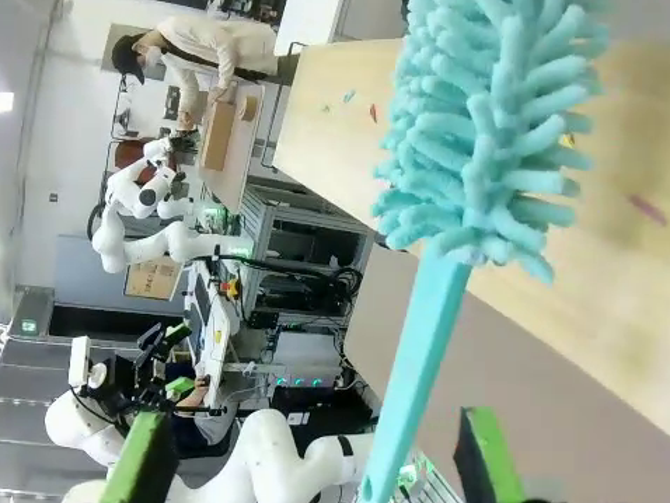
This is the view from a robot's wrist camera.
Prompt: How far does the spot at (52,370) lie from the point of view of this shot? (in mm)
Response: 4617 millimeters.

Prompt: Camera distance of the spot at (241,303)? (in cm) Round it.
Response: Maybe 244 centimeters.

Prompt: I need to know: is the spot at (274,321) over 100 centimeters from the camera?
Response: Yes

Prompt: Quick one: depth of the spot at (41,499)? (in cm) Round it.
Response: About 306 centimeters.

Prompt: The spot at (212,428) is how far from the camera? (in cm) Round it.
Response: Close to 305 centimeters.

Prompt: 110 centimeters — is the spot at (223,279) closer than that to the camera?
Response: No

